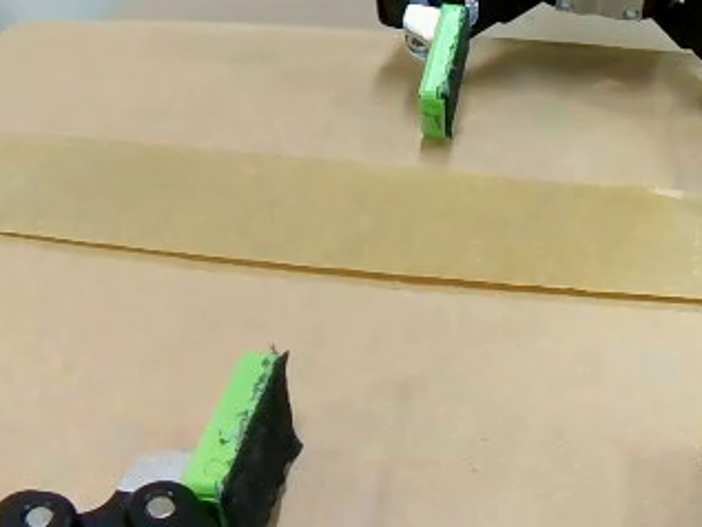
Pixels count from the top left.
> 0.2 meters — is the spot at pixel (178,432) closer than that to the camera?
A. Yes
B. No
A
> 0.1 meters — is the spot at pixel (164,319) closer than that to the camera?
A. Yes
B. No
B
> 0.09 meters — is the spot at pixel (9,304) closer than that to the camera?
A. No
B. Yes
A
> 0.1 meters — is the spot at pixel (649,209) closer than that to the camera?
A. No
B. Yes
A
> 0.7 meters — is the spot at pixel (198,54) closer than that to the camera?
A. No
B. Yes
B
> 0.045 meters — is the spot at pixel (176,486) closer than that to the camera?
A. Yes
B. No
B
